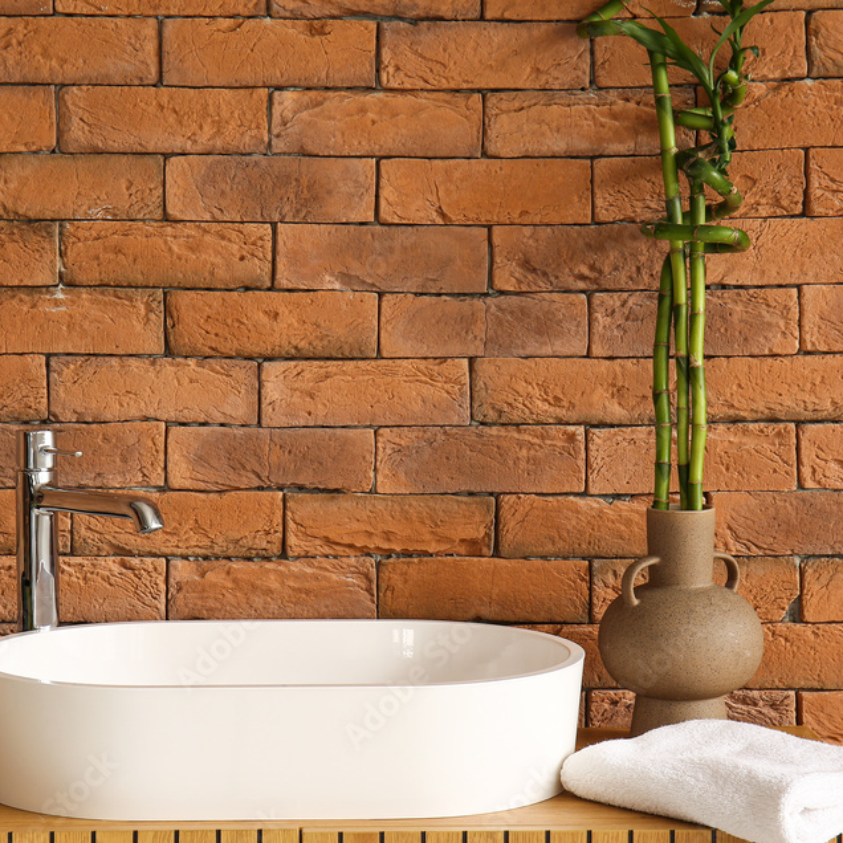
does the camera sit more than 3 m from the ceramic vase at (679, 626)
No.
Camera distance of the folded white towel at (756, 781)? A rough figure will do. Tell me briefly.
Depth: 1.3 m.
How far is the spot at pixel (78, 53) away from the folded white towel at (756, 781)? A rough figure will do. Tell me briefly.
1.0 m or so.
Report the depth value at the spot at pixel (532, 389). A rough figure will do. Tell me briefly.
It's roughly 1.7 m from the lens.
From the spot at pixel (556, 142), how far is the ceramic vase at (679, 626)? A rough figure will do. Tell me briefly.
0.5 m or so.
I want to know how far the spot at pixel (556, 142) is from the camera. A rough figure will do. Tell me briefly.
Looks like 1.7 m.
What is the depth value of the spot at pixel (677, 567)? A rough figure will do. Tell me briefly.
Depth: 1.5 m.
